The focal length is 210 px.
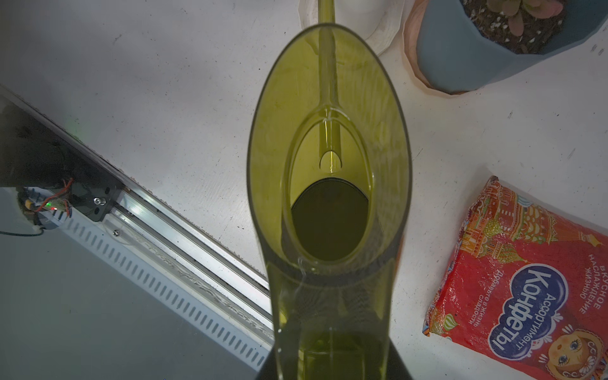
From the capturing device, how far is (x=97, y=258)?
32.2cm

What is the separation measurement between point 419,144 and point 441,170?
45mm

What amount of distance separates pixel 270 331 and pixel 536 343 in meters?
0.347

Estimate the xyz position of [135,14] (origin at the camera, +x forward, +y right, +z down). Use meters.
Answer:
(0.295, -0.254, -0.237)

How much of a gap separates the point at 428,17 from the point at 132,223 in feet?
1.473

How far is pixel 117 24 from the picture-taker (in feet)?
0.974

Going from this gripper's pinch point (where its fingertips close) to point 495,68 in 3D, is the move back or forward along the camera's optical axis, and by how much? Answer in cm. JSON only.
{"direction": "forward", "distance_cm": 8.5}

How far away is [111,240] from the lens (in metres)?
0.319

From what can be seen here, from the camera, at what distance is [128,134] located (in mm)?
308

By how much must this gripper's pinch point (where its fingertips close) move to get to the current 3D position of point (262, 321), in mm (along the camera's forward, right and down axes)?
(227, -84, 125)

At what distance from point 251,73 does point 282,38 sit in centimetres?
6.1

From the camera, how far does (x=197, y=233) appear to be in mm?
315

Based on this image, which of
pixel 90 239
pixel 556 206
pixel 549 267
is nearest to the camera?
pixel 549 267

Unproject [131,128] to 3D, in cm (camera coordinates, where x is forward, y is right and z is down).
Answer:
(30.7, -27.0, -9.4)

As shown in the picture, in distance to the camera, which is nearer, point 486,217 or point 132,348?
point 486,217

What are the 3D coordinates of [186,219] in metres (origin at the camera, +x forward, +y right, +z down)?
(0.315, -0.194, 0.031)

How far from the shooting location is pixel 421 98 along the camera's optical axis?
0.959ft

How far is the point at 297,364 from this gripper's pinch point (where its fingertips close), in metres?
0.034

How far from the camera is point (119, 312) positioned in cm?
32.8

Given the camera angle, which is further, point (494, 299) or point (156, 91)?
point (156, 91)

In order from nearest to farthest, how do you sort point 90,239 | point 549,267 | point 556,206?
1. point 549,267
2. point 556,206
3. point 90,239

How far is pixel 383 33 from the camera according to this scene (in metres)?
0.278

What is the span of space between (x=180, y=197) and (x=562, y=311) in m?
0.517

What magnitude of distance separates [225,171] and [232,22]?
0.191m

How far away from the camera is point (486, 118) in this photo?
0.290 m

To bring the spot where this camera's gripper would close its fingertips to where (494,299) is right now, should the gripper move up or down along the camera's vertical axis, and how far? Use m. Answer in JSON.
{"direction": "down", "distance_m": 0.069}

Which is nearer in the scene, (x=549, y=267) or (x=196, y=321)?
(x=549, y=267)
